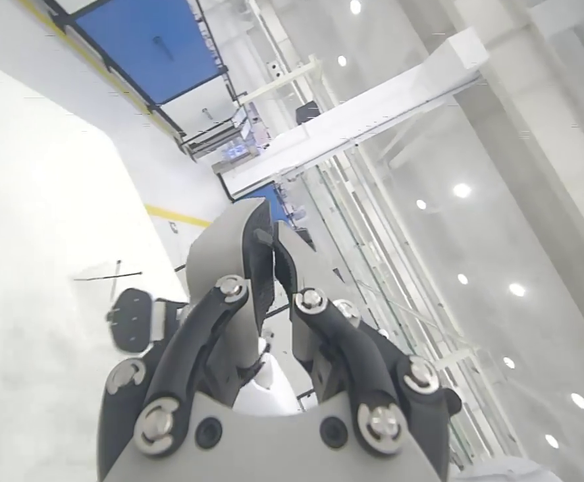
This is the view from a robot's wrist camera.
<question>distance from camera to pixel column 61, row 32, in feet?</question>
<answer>Around 6 ft.</answer>
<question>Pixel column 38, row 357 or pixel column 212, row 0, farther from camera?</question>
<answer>pixel column 212, row 0</answer>
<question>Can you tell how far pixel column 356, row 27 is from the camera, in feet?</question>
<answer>The camera is 12 ft from pixel column 356, row 27.</answer>
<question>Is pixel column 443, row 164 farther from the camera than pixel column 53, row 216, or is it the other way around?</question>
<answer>It would be pixel column 443, row 164.</answer>
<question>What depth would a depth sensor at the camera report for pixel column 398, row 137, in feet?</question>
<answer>Approximately 13 ft.</answer>
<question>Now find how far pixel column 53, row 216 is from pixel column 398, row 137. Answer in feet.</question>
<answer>14 ft or so.</answer>
